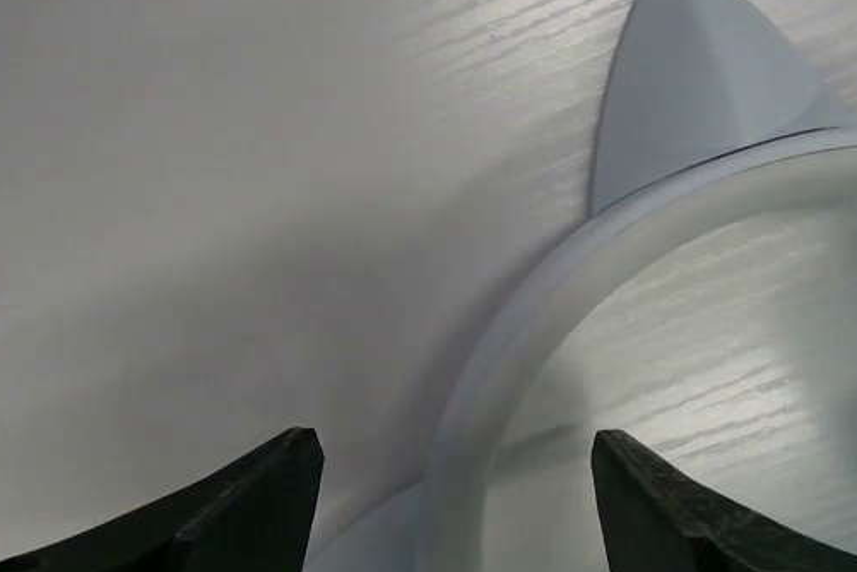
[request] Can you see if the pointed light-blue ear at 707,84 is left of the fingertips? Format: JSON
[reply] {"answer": false}
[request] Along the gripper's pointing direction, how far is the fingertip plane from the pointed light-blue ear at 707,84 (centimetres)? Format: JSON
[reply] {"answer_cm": 4.7}
